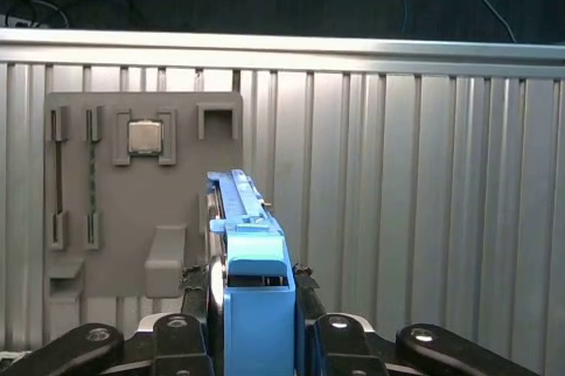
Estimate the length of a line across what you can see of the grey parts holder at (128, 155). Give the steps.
Real size ≈ 21.4 cm
Edges: (143, 93), (143, 294)
Size in pixels = 294 - 93 = 201 px
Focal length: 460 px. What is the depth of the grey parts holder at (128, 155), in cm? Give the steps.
Depth = focal length · real size / size in pixels = 460 · 21.4 / 201 = 49.0 cm
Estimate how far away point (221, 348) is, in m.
0.133
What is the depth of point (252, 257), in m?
0.136
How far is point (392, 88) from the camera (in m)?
0.501
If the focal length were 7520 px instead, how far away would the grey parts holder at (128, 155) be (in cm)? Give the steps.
Depth = focal length · real size / size in pixels = 7520 · 21.4 / 201 = 800.6 cm
